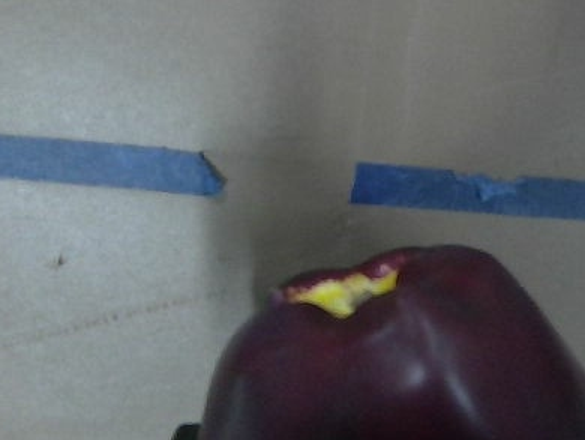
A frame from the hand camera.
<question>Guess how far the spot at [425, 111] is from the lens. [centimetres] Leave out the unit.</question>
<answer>15.0</answer>
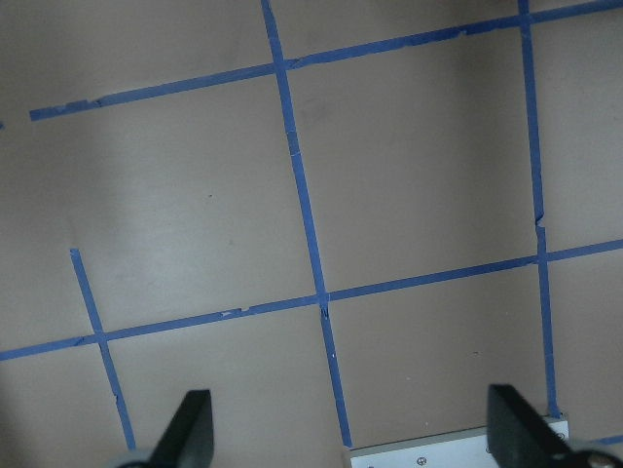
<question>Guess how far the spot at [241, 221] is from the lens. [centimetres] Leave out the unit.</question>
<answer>46.8</answer>
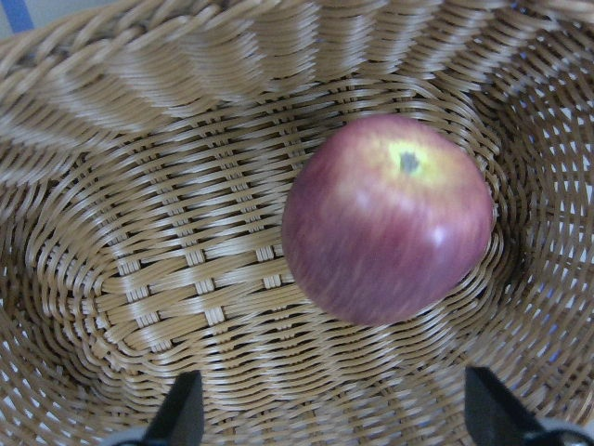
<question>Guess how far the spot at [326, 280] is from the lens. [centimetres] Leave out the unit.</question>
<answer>17.4</answer>
